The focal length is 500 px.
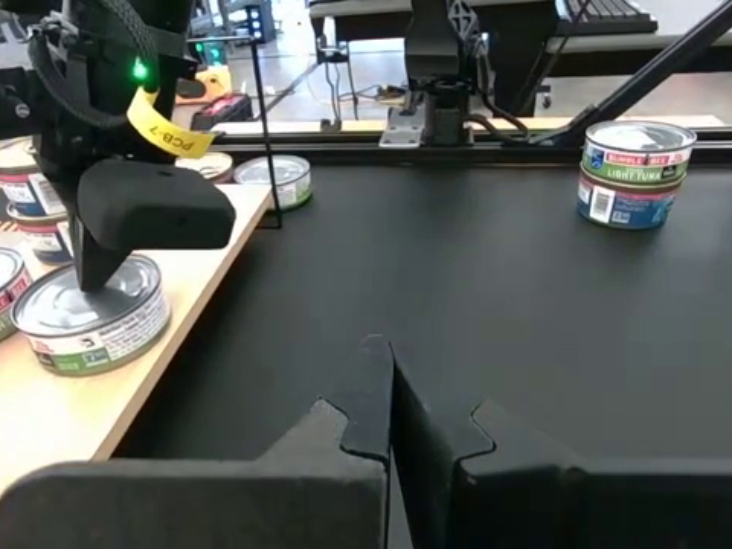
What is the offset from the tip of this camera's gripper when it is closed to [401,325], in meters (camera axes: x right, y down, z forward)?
(0.022, 0.018, 0.261)

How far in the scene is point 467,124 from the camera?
624 mm

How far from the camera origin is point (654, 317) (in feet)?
1.196

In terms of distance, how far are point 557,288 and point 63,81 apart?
357 mm

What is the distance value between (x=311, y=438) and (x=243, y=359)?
29.8 centimetres

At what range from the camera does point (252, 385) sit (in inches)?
12.88

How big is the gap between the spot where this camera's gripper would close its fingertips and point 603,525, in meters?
0.075

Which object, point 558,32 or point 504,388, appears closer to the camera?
point 504,388

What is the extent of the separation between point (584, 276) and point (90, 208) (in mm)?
362

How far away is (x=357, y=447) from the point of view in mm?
61

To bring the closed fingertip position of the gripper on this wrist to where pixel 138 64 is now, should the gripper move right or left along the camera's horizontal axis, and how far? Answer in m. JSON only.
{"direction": "left", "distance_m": 0.111}

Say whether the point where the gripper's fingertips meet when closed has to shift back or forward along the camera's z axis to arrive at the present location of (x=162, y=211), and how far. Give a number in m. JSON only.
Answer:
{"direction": "forward", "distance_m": 0.098}

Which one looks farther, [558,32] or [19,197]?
[558,32]

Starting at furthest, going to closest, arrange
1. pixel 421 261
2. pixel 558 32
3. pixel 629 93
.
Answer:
pixel 558 32, pixel 629 93, pixel 421 261

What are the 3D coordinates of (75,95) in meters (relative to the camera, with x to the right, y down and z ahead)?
(-0.136, -0.084, 0.222)

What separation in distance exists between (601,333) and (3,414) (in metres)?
0.377

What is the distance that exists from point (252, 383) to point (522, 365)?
18.0cm

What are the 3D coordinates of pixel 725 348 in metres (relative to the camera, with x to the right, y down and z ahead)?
(0.236, 0.049, 0.336)

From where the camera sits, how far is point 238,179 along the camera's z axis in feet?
1.775

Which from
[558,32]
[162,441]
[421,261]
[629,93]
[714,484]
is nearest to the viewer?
[714,484]

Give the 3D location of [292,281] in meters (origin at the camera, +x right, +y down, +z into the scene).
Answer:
(-0.065, 0.006, 0.427)

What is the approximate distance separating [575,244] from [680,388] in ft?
0.567

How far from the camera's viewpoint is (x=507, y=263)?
43.5cm

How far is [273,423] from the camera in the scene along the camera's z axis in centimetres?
29.9

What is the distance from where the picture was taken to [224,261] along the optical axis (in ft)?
1.257

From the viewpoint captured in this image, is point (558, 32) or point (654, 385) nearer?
point (654, 385)

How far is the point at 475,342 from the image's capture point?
353 mm
